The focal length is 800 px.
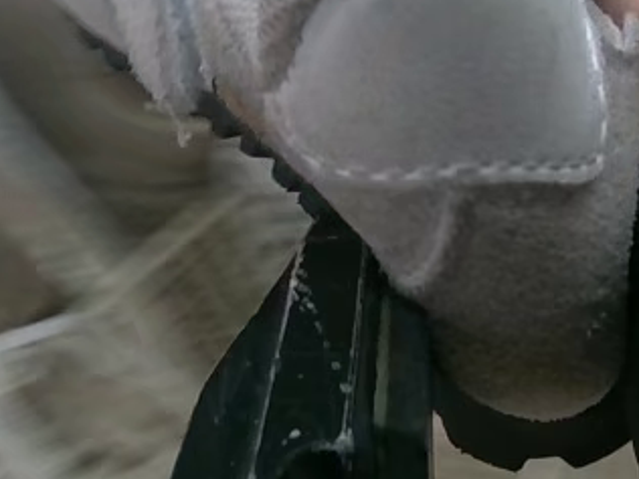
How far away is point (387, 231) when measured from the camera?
2.63 inches

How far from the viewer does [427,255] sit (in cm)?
6.7

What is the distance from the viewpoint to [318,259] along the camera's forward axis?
0.07 meters

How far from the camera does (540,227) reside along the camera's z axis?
0.06m

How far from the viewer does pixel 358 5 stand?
0.06 meters

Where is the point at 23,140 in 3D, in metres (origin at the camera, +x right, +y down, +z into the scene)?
(-0.098, -0.034, 0.282)

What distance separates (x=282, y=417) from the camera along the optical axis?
2.49 inches

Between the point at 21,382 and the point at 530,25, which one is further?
the point at 21,382

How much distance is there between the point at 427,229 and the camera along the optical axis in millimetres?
65

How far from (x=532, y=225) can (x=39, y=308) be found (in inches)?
8.65

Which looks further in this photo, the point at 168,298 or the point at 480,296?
the point at 168,298

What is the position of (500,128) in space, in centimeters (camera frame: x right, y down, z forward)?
(1.4, -0.8, 5.9)

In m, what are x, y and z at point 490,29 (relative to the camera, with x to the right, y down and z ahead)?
(0.012, -0.015, 0.056)

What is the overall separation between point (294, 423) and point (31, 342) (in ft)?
0.66

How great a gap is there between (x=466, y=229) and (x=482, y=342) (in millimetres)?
14

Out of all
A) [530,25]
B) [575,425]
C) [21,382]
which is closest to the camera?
[530,25]

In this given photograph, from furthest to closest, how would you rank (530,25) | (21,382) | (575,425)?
(21,382)
(575,425)
(530,25)

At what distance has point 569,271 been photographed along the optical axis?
67 mm

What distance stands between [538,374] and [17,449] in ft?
0.63

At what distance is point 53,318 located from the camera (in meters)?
0.26

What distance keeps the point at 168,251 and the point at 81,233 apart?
0.03 metres

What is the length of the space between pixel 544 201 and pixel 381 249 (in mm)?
15

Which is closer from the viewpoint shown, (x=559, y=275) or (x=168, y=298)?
(x=559, y=275)
